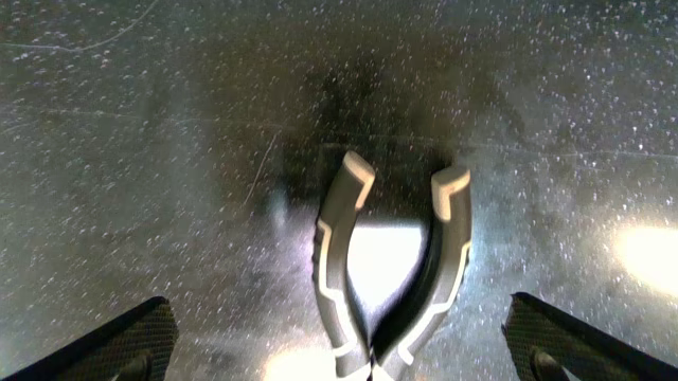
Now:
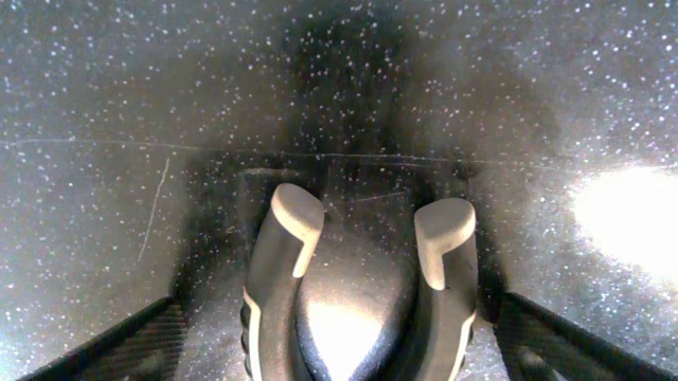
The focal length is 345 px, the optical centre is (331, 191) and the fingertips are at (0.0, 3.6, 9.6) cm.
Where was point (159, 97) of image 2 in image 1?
[276, 95]
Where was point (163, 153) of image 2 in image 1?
[273, 131]
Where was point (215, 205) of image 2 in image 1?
[301, 167]
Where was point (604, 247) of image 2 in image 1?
[560, 207]
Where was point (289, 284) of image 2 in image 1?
[352, 213]
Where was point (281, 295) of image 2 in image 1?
[346, 221]
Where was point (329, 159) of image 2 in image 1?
[378, 138]
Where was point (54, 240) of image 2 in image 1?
[192, 187]
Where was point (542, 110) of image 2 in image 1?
[513, 112]
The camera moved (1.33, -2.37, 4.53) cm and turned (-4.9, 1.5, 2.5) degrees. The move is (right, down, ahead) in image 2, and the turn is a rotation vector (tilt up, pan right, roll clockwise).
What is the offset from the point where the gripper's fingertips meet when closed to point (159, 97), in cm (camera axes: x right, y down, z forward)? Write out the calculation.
Match in image 1: (276, 95)
Lens distortion: small
With the camera's turn undone = (276, 95) rotated by (4.9, -1.5, -2.5) degrees = (260, 65)
Shift in x = 260 - 159 = 101 px
Pixels from centre = 260 - 331 = -71 px
Depth = (focal length · move right - pixels from centre · move ahead) / shift = (345 · 1.33 - (-71) · 4.53) / 101 = (458.85 - (-321.63)) / 101 = 780.48 / 101 = 7.7 cm
Right of the camera = (x - centre x) · depth / focal length = (159 - 331) · 7.7 / 345 = -3.8 cm
Down from the camera = (y - centre y) · depth / focal length = (97 - 191) · 7.7 / 345 = -2.1 cm
From the fingertips = (right, down, depth) - fingertips = (-3.8, -2.1, 7.7) - (0.0, 3.6, 9.6) = (-3.8, -5.7, -1.9) cm
Between the fingers? no
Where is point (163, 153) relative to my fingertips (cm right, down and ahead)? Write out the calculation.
Match in image 1: (273, 131)
Lens distortion: small
With the camera's turn undone = (273, 131) rotated by (4.9, -1.5, -2.5) degrees = (259, 103)
Shift in x = 259 - 163 = 96 px
Pixels from centre = 259 - 331 = -72 px
Depth = (focal length · move right - pixels from centre · move ahead) / shift = (345 · 1.33 - (-72) · 4.53) / 96 = (458.85 - (-326.16)) / 96 = 785.01 / 96 = 8.2 cm
Right of the camera = (x - centre x) · depth / focal length = (163 - 331) · 8.2 / 345 = -4.0 cm
Down from the camera = (y - centre y) · depth / focal length = (153 - 191) · 8.2 / 345 = -0.9 cm
From the fingertips = (right, down, depth) - fingertips = (-4.0, -0.9, 8.2) - (0.0, 3.6, 9.6) = (-4.0, -4.5, -1.4) cm
Between the fingers? no
